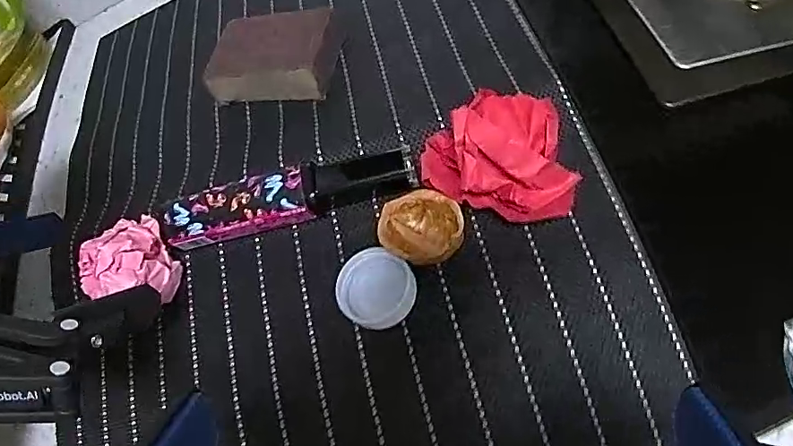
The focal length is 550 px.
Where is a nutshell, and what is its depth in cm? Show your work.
Position in the image: (422, 227)
Opposite edges: (376, 227), (465, 227)
Size in pixels = 465 - 376 = 89 px
Actual size ≈ 3.7 cm
Distance from the camera = focal length * actual size / size in pixels = 550 * 3.7 / 89 = 22.9 cm
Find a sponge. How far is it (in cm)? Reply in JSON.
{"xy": [274, 55], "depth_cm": 27.4}
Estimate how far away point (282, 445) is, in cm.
20.9
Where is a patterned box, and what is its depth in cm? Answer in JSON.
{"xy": [241, 214], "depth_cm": 23.4}
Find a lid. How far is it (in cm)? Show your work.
Position in the image: (377, 288)
Opposite edges: (355, 324), (395, 256)
Size in pixels = sqrt((395 - 355)^2 + (324 - 256)^2) = 79 px
Actual size ≈ 3.2 cm
Distance from the camera = focal length * actual size / size in pixels = 550 * 3.2 / 79 = 22.3 cm
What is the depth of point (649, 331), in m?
0.20
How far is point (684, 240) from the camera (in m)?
0.21
